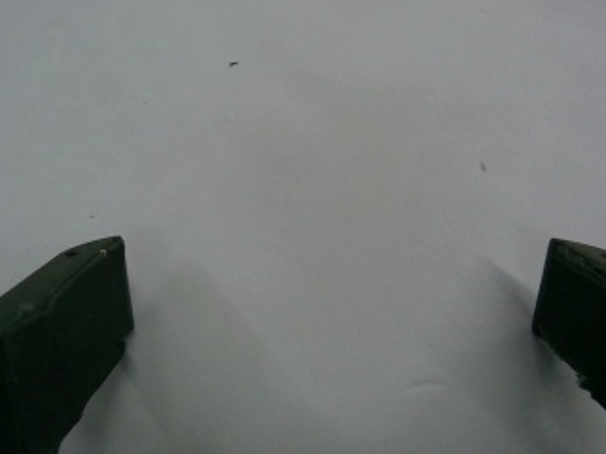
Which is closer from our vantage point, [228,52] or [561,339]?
[561,339]

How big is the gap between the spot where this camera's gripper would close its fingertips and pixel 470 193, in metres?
0.042

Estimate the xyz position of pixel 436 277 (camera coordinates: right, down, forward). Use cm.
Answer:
(3.3, 1.2, 10.3)

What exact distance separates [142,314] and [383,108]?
0.090 metres

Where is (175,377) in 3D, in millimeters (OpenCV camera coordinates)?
(-28, 33, 90)

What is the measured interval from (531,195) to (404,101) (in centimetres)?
4.6

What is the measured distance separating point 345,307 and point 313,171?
39mm

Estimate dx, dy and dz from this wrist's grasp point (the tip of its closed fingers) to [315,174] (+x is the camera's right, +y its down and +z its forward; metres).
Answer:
(-0.003, -0.021, 0.002)

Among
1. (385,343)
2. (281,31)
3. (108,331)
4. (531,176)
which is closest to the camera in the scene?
(108,331)

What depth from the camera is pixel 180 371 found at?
9.1 centimetres

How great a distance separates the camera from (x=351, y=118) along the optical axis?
0.408 ft

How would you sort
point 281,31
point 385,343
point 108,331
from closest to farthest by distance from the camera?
point 108,331 → point 385,343 → point 281,31

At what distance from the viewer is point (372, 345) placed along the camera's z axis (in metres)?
0.095

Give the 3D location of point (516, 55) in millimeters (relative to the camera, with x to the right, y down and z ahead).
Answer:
(71, -57, 138)

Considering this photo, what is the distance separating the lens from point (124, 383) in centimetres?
9.0

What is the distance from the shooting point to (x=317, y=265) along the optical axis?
0.338ft

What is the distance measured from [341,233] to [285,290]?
0.021 meters

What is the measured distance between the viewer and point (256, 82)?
13.0 centimetres

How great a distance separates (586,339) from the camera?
73 mm

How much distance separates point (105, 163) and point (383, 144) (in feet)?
0.261

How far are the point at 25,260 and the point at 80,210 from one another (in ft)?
0.058

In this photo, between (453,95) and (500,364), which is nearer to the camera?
(500,364)

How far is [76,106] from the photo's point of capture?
12.4 centimetres

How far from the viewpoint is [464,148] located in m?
0.120

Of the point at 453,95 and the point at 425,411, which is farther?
the point at 453,95

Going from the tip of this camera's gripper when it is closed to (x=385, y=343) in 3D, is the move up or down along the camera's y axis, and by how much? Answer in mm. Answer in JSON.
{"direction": "down", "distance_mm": 20}

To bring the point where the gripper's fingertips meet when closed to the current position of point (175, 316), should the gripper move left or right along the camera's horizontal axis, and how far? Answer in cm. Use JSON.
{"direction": "left", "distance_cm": 3.7}
